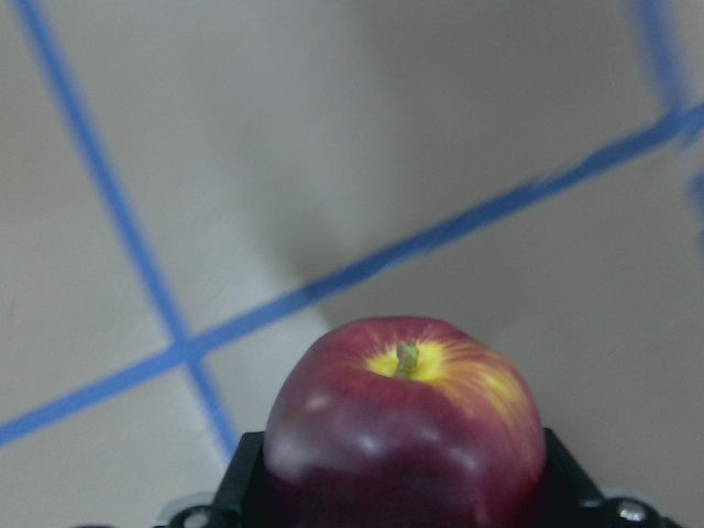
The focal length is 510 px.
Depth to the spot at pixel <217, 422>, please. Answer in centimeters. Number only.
25.0

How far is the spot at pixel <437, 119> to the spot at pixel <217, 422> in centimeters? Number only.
17.7

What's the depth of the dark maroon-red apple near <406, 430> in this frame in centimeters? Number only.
14.3

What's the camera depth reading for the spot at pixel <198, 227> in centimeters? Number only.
23.4

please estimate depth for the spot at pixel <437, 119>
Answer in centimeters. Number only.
22.4

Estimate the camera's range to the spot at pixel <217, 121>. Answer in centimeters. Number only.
22.6

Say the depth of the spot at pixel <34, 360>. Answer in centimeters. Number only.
24.7

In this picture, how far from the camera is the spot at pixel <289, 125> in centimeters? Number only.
22.6

